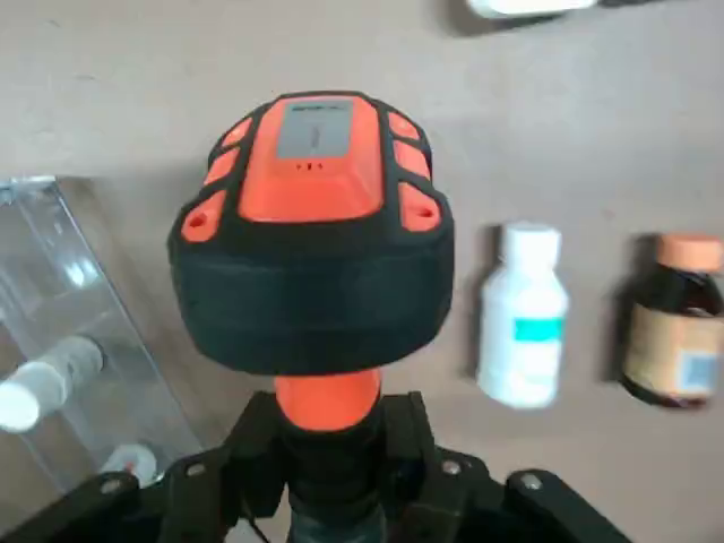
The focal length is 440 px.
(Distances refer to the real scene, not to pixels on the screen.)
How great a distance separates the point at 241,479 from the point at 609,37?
27.0 centimetres

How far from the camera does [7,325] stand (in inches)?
10.78

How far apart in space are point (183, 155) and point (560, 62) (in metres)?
0.214

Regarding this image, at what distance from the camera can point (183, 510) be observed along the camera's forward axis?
0.087 m

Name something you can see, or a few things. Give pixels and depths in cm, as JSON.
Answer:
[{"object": "white bottle", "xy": [519, 317], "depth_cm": 23.6}, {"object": "brown bottle", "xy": [674, 321], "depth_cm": 24.2}, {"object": "barcode scanner", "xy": [312, 225], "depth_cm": 8.0}]

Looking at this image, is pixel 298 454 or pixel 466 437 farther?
pixel 466 437

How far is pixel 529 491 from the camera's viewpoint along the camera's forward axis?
92 mm

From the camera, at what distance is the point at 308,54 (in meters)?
0.231

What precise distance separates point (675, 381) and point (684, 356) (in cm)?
1.6

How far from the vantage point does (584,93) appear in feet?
0.787

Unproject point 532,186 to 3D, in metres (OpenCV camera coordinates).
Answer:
(0.097, -0.053, 0.255)

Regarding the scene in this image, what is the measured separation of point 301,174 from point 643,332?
0.821 feet

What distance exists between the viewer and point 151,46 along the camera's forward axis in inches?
9.01

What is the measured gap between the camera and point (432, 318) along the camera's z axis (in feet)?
0.274

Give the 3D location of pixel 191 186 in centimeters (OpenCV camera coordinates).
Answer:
(-10.0, -5.2, 25.1)

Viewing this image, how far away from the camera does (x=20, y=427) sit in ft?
0.742

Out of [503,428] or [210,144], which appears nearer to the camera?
[210,144]

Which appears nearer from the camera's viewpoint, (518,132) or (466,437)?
(518,132)
